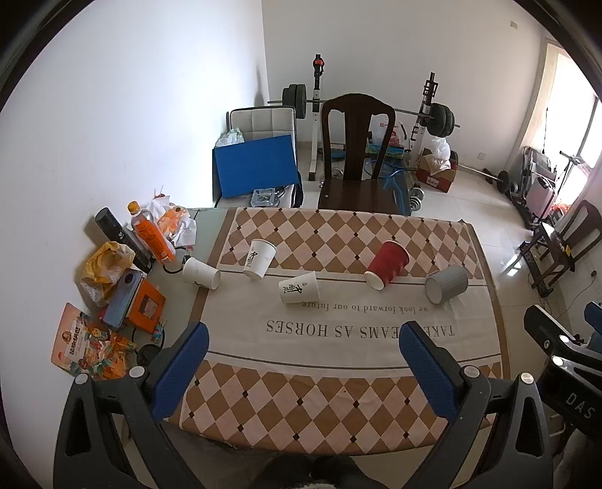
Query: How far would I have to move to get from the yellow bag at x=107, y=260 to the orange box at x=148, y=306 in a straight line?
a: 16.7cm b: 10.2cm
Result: a
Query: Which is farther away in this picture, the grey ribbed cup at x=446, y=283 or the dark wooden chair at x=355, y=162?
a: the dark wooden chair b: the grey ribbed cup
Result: a
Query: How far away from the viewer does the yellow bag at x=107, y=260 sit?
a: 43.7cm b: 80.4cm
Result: a
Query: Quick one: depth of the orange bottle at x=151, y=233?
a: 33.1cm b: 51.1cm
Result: b
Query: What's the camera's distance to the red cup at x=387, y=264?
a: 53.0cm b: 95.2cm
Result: a
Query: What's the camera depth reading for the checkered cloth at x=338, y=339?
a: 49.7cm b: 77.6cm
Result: a
